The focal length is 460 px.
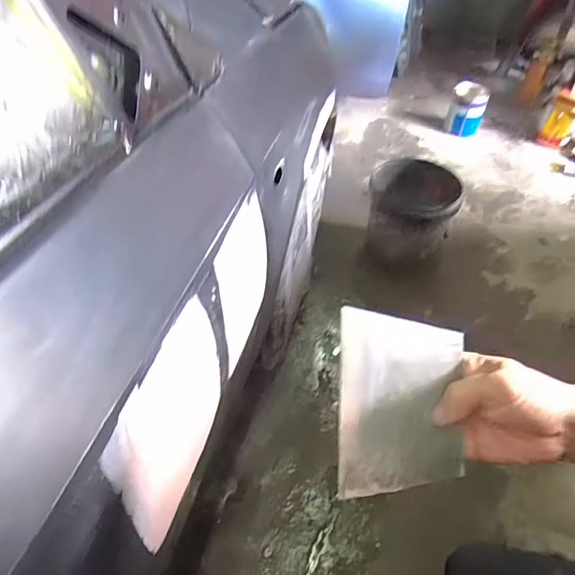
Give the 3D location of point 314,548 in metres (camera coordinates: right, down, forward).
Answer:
(0.064, 0.617, 1.075)

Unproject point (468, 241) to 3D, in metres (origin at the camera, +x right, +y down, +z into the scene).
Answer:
(0.714, -0.181, 1.798)

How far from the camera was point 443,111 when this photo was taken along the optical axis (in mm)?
2474

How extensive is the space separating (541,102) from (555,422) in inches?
94.71

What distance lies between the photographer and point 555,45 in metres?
2.29

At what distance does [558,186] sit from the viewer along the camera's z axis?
200.0cm

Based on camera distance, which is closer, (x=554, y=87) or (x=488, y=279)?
(x=488, y=279)

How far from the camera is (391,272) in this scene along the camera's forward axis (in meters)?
1.70

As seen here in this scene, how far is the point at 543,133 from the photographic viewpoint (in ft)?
7.40

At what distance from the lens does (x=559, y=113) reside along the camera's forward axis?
82.42 inches

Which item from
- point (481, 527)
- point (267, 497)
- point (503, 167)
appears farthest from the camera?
point (503, 167)

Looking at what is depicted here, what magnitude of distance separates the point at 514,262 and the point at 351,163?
84.3 centimetres

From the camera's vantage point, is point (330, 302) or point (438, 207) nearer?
point (438, 207)

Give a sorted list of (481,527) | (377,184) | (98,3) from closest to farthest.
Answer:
(98,3) < (481,527) < (377,184)

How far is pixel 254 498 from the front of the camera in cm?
115.5

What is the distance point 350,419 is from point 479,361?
0.377ft

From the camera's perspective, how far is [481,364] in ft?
1.20

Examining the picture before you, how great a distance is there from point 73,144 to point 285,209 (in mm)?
528

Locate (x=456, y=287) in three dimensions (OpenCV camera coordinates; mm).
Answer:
(616, 1, 1662)

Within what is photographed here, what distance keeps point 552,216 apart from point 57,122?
2001 millimetres

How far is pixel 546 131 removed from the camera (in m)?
2.24

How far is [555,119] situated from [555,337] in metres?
1.18

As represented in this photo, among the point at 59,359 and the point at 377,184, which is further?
the point at 377,184
